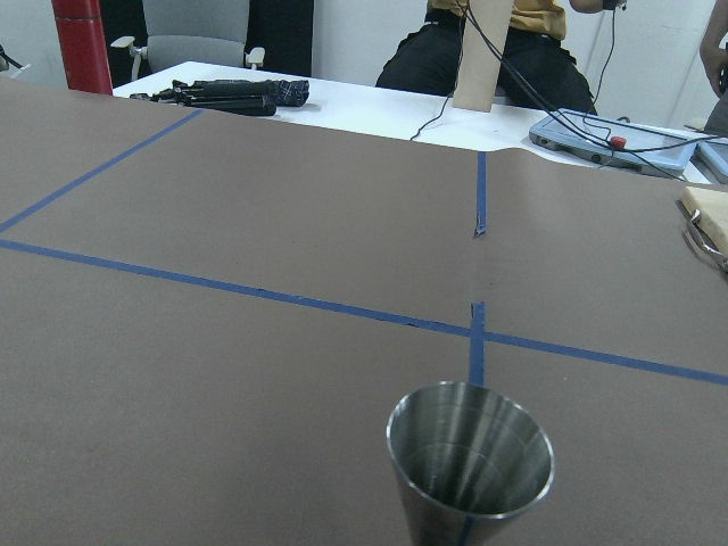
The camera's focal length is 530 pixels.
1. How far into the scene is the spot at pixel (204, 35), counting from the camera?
89.4 inches
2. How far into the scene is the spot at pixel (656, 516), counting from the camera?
10.6 inches
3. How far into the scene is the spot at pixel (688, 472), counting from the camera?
11.6 inches
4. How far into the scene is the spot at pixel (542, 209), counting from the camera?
22.6 inches
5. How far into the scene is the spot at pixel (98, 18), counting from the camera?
31.5 inches
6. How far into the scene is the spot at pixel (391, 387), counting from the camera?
13.1 inches
